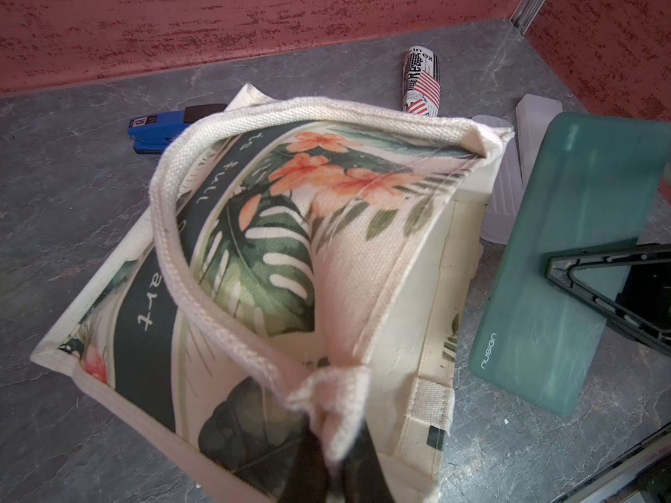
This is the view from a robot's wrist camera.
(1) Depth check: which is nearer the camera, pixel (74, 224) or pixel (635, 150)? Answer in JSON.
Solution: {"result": "pixel (635, 150)"}
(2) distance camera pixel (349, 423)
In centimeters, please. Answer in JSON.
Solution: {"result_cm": 7.1}
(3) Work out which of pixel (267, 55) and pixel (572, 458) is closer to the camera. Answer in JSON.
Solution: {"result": "pixel (572, 458)"}
